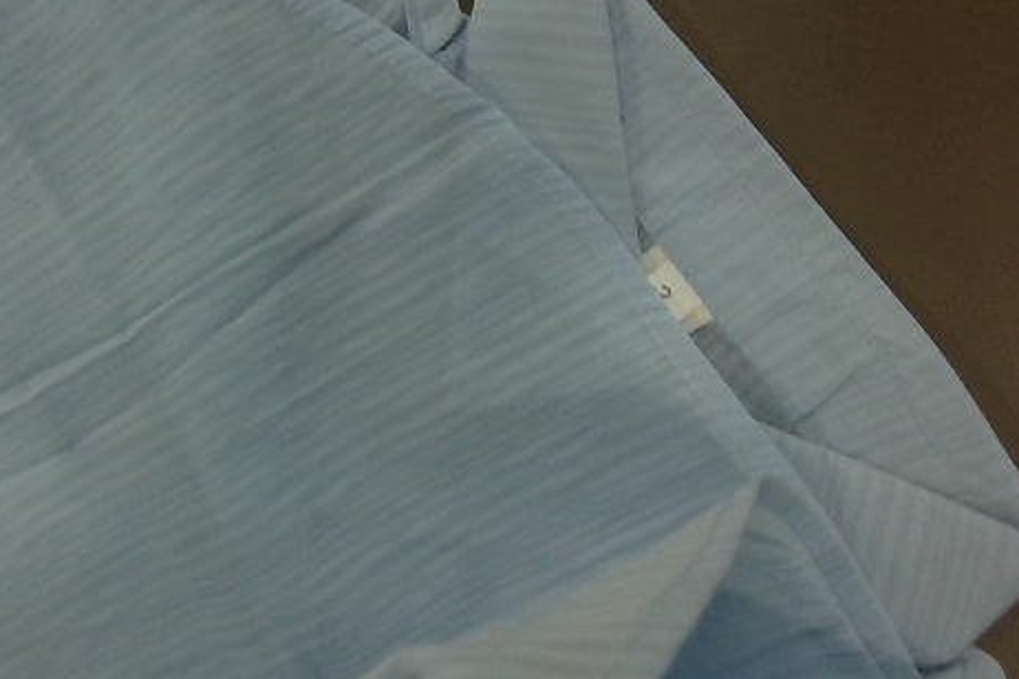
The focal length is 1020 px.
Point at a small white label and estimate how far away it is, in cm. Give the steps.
Pixel: (684, 303)
Edges: (645, 251), (701, 325)
Size in the image = sqrt((701 - 645)^2 + (325 - 251)^2) = 93 px
Actual size: about 2.6 cm
Depth = focal length * actual size / size in the image = 1020 * 2.6 / 93 = 28.5 cm
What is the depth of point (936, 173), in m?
0.275
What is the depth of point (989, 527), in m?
0.277
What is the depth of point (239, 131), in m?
0.312
